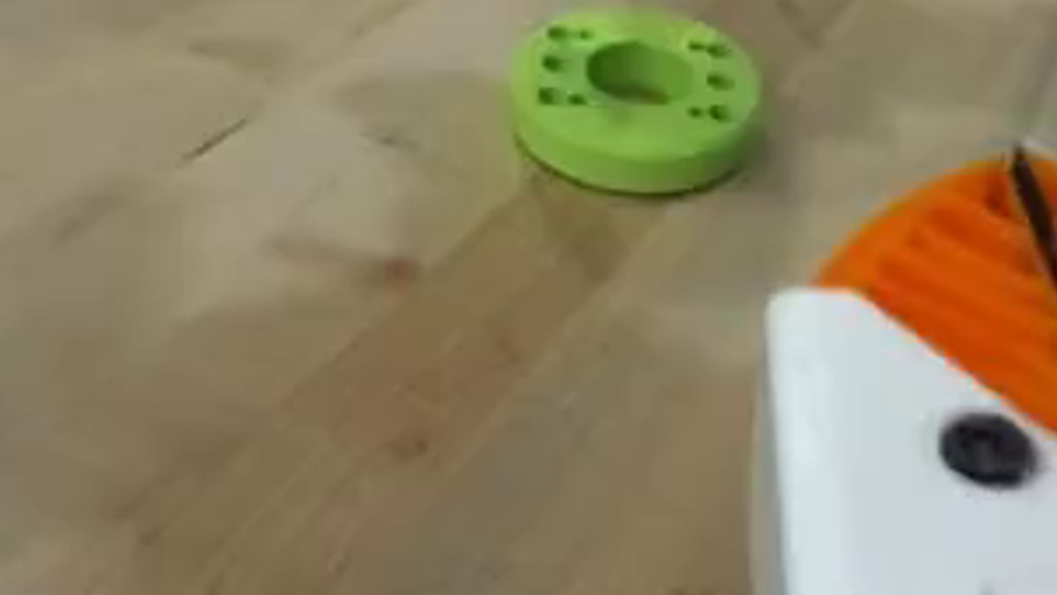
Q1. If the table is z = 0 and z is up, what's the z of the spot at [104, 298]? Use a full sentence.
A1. Relative to the table, the height of the spot at [104, 298] is 0.0 cm.

